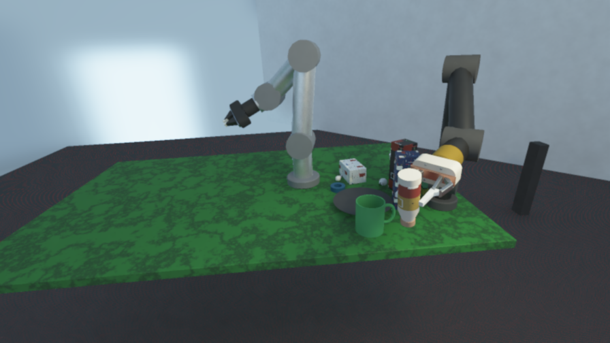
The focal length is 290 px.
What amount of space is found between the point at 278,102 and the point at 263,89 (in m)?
0.08

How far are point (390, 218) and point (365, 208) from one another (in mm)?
116

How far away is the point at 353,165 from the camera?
124.6 centimetres

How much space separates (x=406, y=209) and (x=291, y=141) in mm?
648

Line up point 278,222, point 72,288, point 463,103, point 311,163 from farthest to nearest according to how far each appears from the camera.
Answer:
point 72,288
point 311,163
point 278,222
point 463,103

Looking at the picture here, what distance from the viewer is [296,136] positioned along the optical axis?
1.12 metres

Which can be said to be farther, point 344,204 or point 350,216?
point 344,204

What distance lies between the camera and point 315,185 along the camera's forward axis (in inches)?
47.76

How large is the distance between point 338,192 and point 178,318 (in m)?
1.33

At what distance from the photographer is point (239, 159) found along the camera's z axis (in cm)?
157.0

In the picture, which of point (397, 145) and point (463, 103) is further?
point (397, 145)

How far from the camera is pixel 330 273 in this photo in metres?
2.01

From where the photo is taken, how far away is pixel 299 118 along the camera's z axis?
3.639 ft

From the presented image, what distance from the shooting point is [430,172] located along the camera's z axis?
63.3 centimetres

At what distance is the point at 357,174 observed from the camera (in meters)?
1.21

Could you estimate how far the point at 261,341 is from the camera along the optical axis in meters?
1.56

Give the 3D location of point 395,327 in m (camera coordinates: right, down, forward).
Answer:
(0.505, 0.871, 1.603)

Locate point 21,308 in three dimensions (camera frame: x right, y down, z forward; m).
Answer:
(-1.839, 0.890, 1.857)

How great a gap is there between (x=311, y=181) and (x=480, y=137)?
658mm

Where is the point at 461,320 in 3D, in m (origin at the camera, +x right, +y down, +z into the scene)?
(0.883, 0.844, 1.618)

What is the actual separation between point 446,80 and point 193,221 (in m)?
0.94

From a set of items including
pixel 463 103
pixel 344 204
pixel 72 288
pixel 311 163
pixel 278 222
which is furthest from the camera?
pixel 72 288
